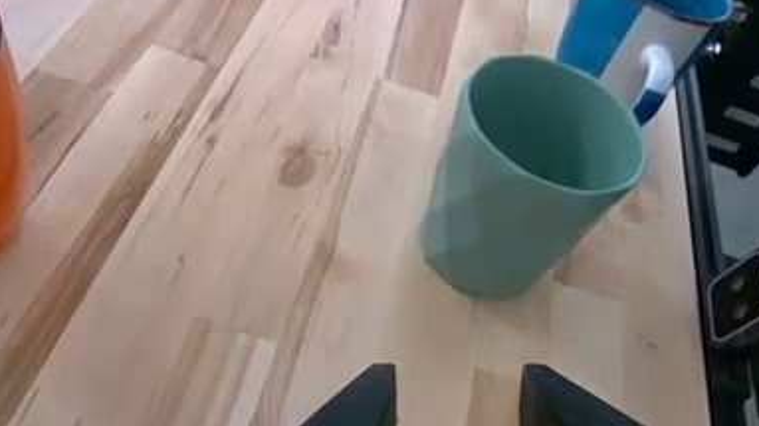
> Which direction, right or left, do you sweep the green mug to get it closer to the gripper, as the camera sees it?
left
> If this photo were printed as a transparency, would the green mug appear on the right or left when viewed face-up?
right
